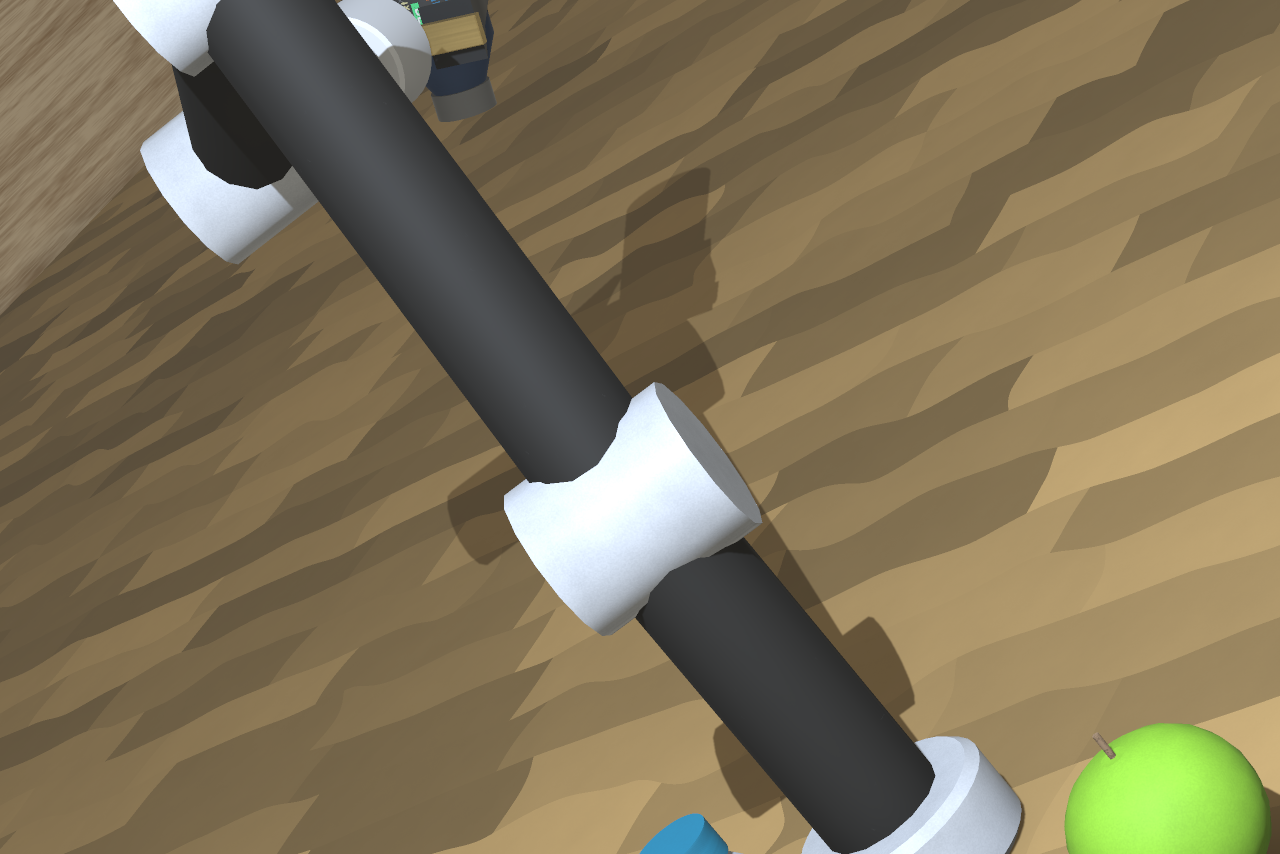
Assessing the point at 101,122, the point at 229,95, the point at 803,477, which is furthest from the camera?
the point at 101,122

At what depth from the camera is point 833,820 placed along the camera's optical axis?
1269 mm

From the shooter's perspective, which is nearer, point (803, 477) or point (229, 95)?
point (229, 95)

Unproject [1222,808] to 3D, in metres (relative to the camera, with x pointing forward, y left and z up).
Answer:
(1.108, -0.191, -0.125)

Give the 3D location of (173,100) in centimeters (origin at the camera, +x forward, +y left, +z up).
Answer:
(462.4, 63.7, 44.6)

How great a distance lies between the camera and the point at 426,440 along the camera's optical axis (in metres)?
2.354

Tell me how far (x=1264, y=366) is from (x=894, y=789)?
32.5 cm

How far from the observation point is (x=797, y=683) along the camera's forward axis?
49.18 inches

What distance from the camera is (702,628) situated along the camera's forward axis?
4.067 feet

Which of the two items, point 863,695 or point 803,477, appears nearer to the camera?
point 863,695

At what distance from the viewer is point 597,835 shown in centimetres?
156.0

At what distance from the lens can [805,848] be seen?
1307 mm

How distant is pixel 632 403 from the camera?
123.9 cm

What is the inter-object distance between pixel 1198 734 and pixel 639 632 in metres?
0.644

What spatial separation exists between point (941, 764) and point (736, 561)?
120 millimetres

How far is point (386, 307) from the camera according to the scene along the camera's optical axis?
279.5cm

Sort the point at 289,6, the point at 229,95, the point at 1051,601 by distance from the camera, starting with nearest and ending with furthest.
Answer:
the point at 289,6, the point at 229,95, the point at 1051,601

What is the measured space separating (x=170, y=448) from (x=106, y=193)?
1.633m

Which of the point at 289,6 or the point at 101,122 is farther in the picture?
the point at 101,122

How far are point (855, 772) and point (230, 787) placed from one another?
0.814 meters

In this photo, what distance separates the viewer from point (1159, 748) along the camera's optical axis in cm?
112.1

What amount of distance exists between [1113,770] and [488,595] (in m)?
0.880

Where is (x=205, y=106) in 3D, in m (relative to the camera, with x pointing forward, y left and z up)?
(1.337, 0.172, 0.127)
